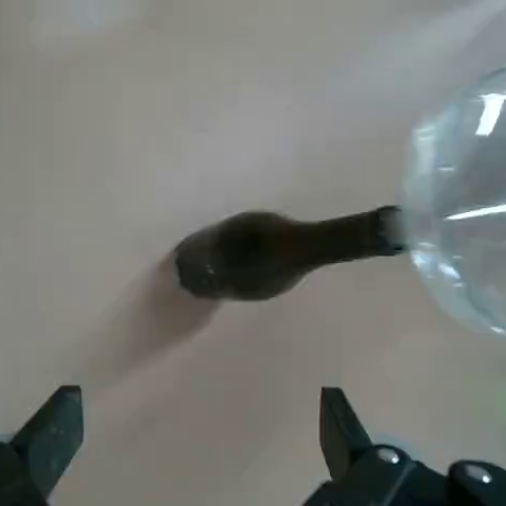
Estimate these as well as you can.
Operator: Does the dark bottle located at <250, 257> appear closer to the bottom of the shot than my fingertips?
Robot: No.
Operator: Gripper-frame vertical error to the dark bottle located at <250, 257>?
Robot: In gripper coordinates, the vertical correction needed to align with the dark bottle located at <250, 257> is 2.9 centimeters up.
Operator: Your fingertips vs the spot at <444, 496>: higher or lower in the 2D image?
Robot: The fingertips are higher in the 2D image.
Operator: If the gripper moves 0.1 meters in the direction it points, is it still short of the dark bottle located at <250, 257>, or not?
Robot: yes
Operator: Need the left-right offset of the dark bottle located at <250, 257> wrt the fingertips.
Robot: For the dark bottle located at <250, 257>: 2.6 centimeters to the right.
